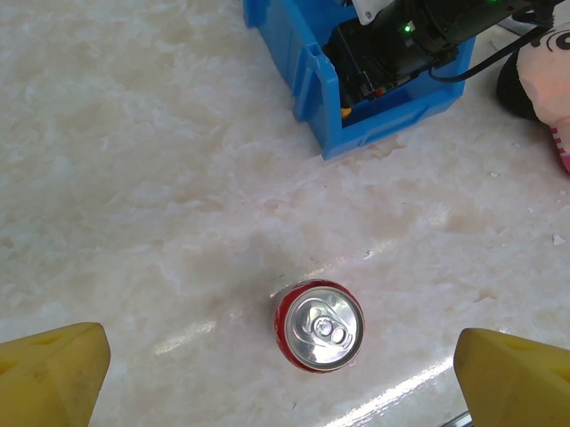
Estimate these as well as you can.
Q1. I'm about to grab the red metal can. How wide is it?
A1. 6.1 cm.

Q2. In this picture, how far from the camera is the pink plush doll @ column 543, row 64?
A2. 34.3 cm.

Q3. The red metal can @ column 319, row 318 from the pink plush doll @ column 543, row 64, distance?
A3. 33.8 cm.

